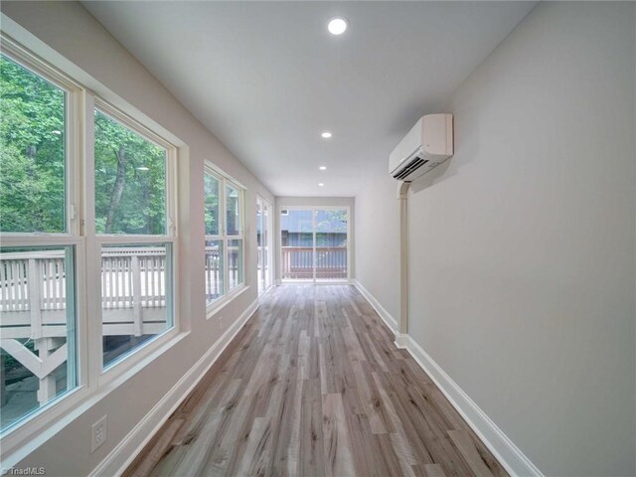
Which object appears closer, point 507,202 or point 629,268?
point 629,268

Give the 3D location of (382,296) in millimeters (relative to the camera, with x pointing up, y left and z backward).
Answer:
(-955, -1053, -3867)

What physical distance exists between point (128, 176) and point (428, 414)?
2.70m

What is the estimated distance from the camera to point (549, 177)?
1107 millimetres

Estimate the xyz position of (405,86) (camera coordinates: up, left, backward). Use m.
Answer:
(1.11, -0.64, -1.72)

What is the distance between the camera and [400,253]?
2.80m

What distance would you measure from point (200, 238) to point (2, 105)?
4.69ft

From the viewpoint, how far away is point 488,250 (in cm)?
150

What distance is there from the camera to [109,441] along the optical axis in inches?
49.4

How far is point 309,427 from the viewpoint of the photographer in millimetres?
1602

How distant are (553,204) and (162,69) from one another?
2.34 metres

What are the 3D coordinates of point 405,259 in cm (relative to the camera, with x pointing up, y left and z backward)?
(-25, -105, -280)

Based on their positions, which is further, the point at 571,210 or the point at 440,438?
the point at 440,438

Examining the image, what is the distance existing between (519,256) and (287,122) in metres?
2.07

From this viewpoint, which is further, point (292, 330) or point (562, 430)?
point (292, 330)

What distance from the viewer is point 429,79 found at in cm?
166

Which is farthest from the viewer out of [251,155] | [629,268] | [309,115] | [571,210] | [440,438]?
[251,155]

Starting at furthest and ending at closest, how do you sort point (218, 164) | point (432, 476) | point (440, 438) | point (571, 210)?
point (218, 164) → point (440, 438) → point (432, 476) → point (571, 210)

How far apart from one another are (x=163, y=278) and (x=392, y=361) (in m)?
2.31

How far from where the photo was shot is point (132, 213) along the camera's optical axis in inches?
64.0

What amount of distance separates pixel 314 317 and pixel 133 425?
265cm

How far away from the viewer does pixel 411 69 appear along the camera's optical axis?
5.04 ft

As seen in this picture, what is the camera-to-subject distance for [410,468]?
132 centimetres
